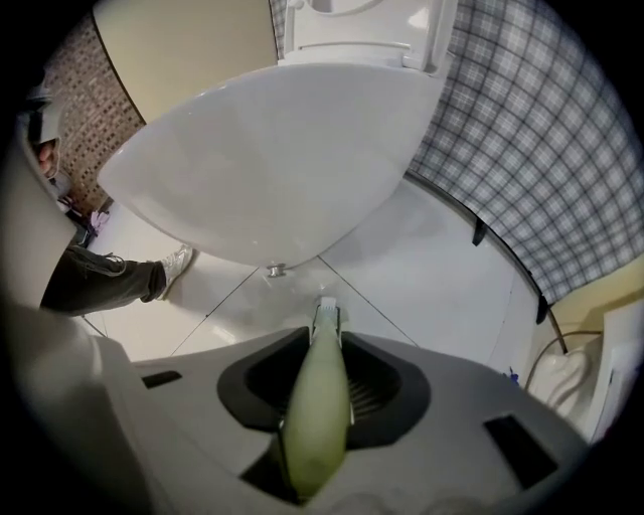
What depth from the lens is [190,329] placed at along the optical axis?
38.5 cm

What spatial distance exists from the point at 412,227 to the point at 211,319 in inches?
29.22

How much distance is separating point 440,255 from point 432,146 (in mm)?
398

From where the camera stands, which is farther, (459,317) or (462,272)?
(462,272)

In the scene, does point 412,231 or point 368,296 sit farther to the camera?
point 412,231

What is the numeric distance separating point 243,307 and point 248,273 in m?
0.105

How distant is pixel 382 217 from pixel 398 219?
61 mm

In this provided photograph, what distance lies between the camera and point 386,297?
1.377 feet

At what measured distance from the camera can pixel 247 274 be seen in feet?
1.448

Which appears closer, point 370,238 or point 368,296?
point 368,296

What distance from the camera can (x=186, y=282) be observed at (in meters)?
0.444

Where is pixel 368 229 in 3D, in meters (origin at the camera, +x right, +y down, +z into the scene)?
(0.158, -0.087, 0.504)

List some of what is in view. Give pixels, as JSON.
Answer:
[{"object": "brush handle", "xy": [317, 412]}]

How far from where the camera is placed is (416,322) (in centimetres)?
38.7

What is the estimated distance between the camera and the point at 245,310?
40.7 centimetres

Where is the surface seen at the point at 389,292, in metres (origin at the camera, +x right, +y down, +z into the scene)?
(0.200, 0.111, 0.424)

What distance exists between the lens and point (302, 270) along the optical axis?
0.442 m

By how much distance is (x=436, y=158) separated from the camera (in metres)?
0.426
